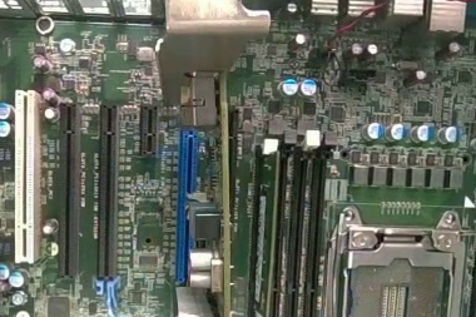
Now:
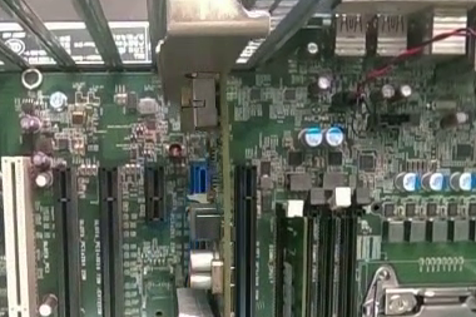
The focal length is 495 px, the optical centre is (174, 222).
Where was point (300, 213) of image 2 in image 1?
[274, 150]
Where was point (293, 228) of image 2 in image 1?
[268, 164]
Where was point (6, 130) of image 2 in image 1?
[20, 70]
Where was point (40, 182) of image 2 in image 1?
[48, 115]
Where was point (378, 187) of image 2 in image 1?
[347, 136]
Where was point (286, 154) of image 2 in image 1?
[266, 103]
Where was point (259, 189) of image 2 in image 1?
[241, 133]
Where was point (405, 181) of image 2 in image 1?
[369, 129]
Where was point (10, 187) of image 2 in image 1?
[22, 118]
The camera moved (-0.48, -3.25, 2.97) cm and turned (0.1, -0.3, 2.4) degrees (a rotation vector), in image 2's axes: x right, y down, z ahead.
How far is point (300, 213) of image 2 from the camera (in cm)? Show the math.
Match in image 1: (274, 150)
Lens distortion: small
Without the rotation = (274, 150) rotated by (-0.1, 0.3, -2.4) degrees = (274, 147)
Disparity in y = 147 - 213 = -66 px
Pixels from centre = 147 - 222 = -75 px
Depth = (focal length * move down - pixels from centre * move ahead) / disparity = (495 * (-3.25) - (-75) * 2.97) / (-66) = (-1608.75 - (-222.75)) / (-66) = -1386 / (-66) = 21.0 cm
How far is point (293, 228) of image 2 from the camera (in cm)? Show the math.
Match in image 1: (268, 164)
Lens distortion: small
Without the rotation = (268, 164) rotated by (-0.1, 0.3, -2.4) degrees = (268, 161)
Disparity in y = 161 - 228 = -67 px
Pixels from centre = 161 - 222 = -61 px
Depth = (focal length * move down - pixels from centre * move ahead) / disparity = (495 * (-3.25) - (-61) * 2.97) / (-67) = (-1608.75 - (-181.17)) / (-67) = -1427.58 / (-67) = 21.3 cm
